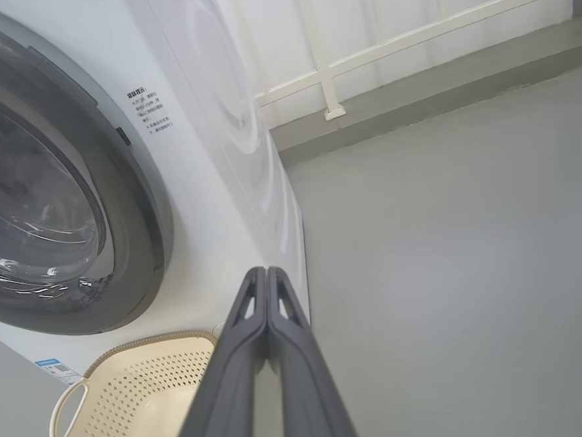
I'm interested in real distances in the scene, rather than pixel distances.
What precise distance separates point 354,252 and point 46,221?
1.860 feet

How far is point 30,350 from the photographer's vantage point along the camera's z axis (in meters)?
0.562

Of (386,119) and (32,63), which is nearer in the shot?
(32,63)

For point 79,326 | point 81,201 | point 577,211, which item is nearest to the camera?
point 81,201

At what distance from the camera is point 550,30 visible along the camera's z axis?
1.108 m

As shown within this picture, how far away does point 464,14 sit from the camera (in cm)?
100.4

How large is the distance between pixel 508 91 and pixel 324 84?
56.4 centimetres

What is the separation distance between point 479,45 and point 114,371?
4.603 ft

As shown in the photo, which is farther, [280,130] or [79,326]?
[280,130]

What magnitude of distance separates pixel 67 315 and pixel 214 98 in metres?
0.383

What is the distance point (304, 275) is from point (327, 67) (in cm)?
71.1

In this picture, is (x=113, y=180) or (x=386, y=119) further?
(x=386, y=119)

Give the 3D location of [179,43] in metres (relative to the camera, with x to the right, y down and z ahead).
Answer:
(-0.125, -0.195, 0.348)

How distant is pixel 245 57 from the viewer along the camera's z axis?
101.7cm

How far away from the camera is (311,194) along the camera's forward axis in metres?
0.961

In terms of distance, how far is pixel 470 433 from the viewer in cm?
39.6

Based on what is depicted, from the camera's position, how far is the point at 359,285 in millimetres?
638

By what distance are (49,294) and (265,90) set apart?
34.95 inches

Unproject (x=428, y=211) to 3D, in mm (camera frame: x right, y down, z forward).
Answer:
(297, -15, 740)

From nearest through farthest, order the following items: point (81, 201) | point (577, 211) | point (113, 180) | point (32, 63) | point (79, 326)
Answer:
1. point (32, 63)
2. point (113, 180)
3. point (81, 201)
4. point (79, 326)
5. point (577, 211)

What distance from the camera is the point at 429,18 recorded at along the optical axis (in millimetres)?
1014

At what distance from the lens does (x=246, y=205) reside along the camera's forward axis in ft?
1.368

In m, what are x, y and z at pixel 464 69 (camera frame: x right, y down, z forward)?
(0.563, -0.485, 1.108)
